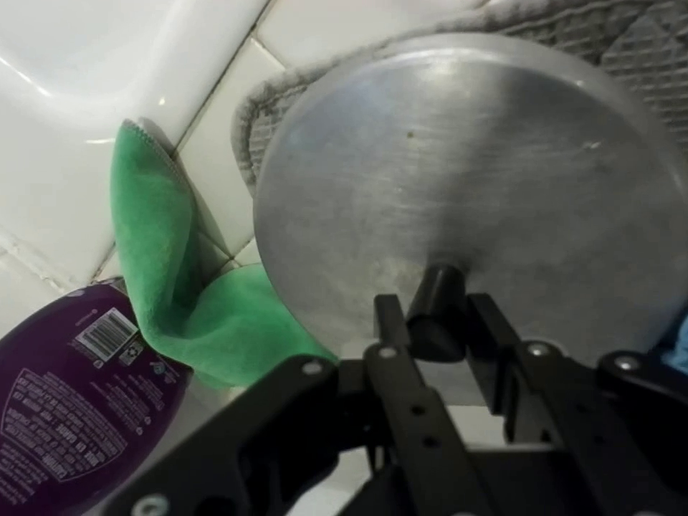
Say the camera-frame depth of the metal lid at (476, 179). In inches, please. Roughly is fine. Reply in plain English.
The depth of the metal lid at (476, 179) is 6 in.
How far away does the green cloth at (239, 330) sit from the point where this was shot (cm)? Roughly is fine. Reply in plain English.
Measured from the camera, the green cloth at (239, 330) is 25 cm away.
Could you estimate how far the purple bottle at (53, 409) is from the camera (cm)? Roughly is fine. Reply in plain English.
The camera is separated from the purple bottle at (53, 409) by 26 cm.
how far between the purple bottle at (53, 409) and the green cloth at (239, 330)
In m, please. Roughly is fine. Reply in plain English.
Measured in 3D, the distance from the purple bottle at (53, 409) to the green cloth at (239, 330) is 0.10 m.
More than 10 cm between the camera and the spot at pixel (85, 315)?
yes
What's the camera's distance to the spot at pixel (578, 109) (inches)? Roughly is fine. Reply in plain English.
The spot at pixel (578, 109) is at a depth of 6 in.
